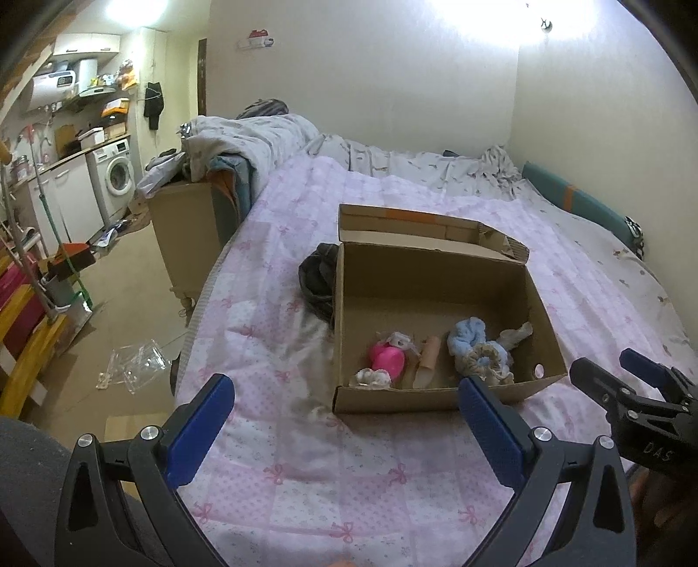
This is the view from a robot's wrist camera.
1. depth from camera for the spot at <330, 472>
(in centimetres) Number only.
22.9
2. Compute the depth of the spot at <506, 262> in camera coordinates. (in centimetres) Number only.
33.9
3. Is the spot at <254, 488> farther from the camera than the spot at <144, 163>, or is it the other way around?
spot at <144, 163>
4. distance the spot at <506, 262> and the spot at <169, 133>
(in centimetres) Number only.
369.9
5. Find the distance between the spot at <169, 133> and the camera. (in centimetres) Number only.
233.4
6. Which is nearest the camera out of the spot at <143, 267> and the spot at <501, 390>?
spot at <501, 390>
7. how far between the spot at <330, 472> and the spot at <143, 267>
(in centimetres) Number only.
167.1
